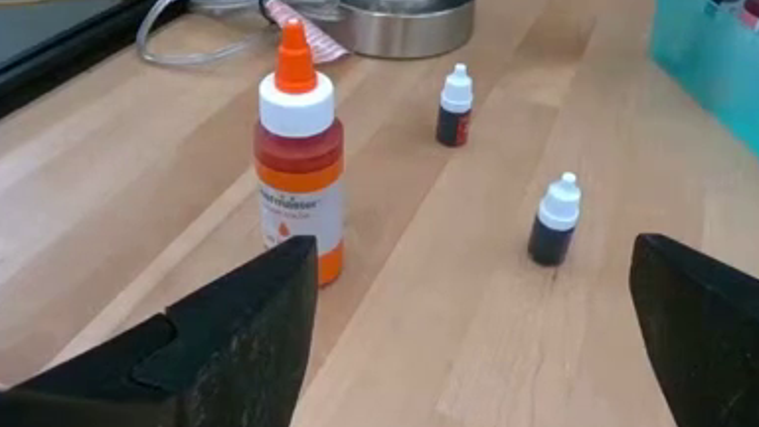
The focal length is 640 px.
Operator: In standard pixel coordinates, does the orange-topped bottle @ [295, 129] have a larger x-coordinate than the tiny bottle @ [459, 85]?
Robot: no
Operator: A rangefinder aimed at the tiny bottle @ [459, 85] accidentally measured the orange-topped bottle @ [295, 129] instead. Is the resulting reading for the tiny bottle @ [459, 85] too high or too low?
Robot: too low
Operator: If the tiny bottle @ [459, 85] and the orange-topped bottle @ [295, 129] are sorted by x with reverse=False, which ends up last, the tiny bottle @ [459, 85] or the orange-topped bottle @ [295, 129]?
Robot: the tiny bottle
